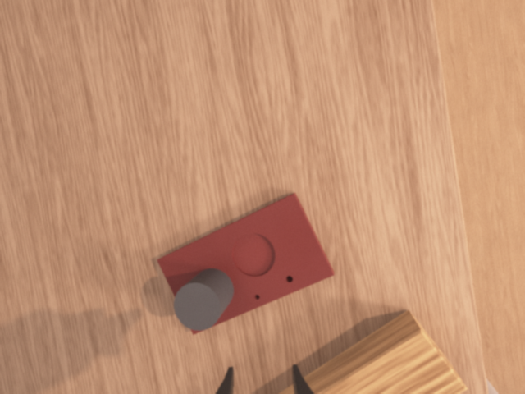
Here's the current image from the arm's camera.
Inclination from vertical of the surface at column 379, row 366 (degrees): 90
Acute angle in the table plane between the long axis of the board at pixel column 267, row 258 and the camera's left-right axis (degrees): 27
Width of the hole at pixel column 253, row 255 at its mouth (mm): 37
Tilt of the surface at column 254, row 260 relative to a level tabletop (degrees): 0
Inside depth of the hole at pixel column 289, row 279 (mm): 7
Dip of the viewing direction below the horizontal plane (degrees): 79
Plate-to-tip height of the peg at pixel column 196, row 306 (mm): 38
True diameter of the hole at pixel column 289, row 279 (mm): 6
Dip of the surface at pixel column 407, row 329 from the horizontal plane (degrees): 90
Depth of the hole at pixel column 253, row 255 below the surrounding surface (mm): 4
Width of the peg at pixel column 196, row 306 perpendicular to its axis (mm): 37
